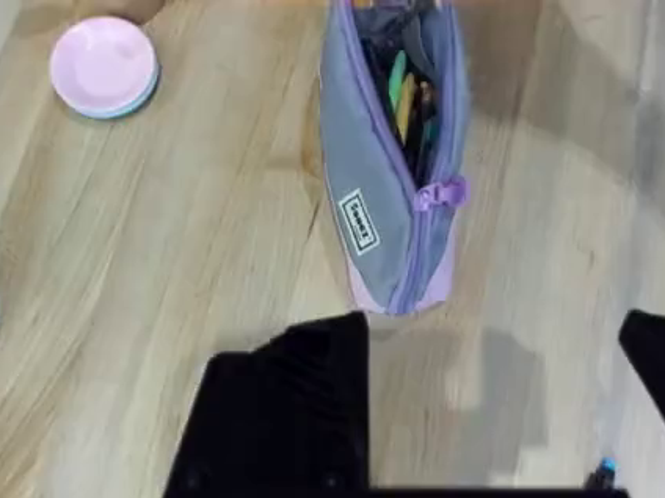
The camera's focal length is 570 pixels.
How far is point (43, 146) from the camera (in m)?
0.441
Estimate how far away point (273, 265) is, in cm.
42.6
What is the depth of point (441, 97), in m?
0.370
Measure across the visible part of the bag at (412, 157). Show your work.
Real size ≈ 9.1 cm
Endpoints: (325, 157), (461, 157)
Size in the image = 461 - 325 = 136 px
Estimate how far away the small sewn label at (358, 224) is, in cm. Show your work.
Real size ≈ 3.9 cm
Endpoints: (347, 196), (369, 250)
Size in the image = sqrt((369 - 347)^2 + (250 - 196)^2) = 58 px
Distance from the camera = focal length * real size / size in the image = 570 * 3.9 / 58 = 38.3 cm
